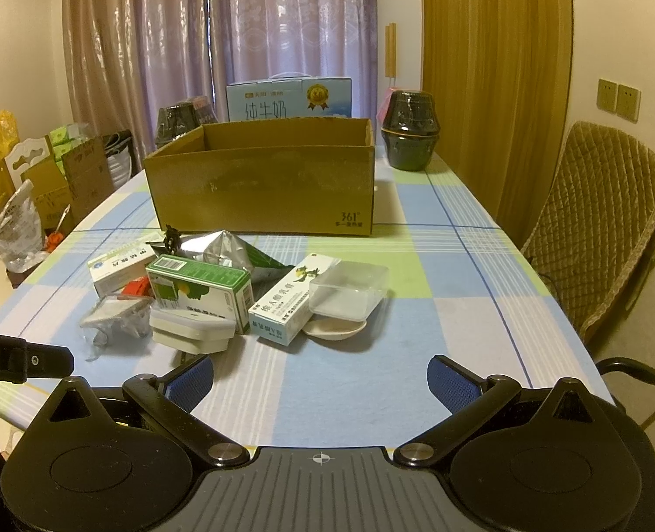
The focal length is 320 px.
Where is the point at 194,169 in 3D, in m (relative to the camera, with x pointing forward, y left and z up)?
(0.414, 0.185, 0.137)

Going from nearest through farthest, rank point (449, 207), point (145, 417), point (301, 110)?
point (145, 417) → point (449, 207) → point (301, 110)

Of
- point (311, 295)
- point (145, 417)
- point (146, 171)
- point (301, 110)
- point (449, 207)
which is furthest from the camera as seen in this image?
point (301, 110)

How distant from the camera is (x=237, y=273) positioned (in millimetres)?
293

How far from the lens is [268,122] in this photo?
568 millimetres

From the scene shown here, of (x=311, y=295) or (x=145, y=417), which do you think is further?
(x=311, y=295)

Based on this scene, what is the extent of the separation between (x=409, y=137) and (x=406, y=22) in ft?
1.785

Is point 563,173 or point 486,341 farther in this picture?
point 563,173

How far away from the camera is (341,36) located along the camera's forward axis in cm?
130.0

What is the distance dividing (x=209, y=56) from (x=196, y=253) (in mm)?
1485

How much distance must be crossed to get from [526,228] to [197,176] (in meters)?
1.085

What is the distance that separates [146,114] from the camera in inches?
56.01

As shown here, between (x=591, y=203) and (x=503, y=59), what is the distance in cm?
46.9

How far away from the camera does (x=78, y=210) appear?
102.9cm

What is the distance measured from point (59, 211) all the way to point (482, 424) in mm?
1485

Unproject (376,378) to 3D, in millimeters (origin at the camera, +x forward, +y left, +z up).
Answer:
(261, -42, -95)

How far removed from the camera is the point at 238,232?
1.569 feet

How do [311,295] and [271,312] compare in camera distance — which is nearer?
[271,312]

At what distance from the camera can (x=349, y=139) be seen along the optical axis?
1.877ft

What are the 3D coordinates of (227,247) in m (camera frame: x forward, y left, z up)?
(0.363, 0.115, 0.022)

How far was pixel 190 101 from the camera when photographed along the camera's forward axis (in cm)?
64.5

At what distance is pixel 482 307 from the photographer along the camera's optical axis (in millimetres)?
328

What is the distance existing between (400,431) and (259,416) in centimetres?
11.0
